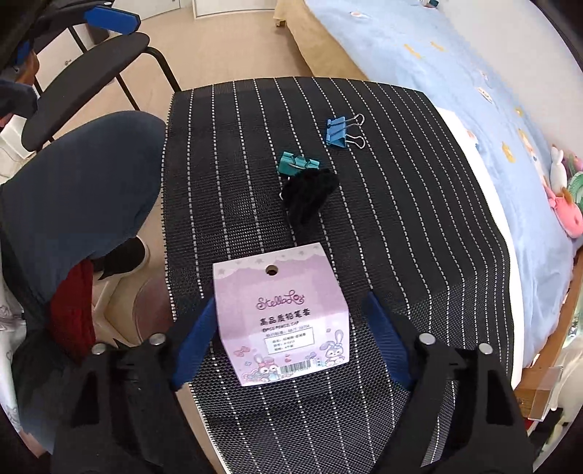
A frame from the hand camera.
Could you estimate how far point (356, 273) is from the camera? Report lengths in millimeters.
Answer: 133mm.
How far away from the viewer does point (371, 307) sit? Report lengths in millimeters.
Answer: 104mm.
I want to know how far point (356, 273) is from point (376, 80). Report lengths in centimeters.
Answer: 45.2cm.
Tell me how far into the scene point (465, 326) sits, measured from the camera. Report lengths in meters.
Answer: 0.132m.
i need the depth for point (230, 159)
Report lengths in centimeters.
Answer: 14.5cm.
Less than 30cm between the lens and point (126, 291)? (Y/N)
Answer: N.
